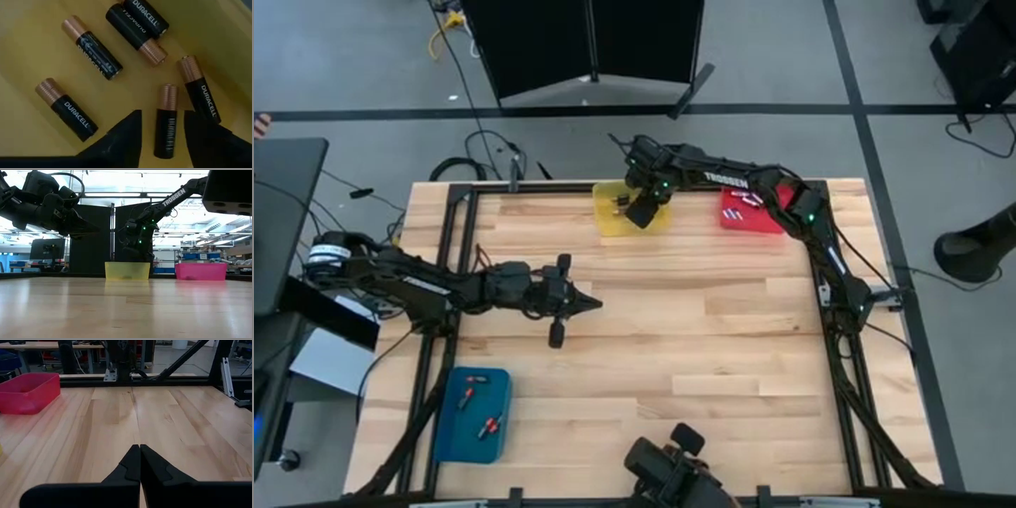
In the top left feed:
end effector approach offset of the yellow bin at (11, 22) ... 4.5 cm
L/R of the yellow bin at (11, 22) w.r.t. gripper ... left
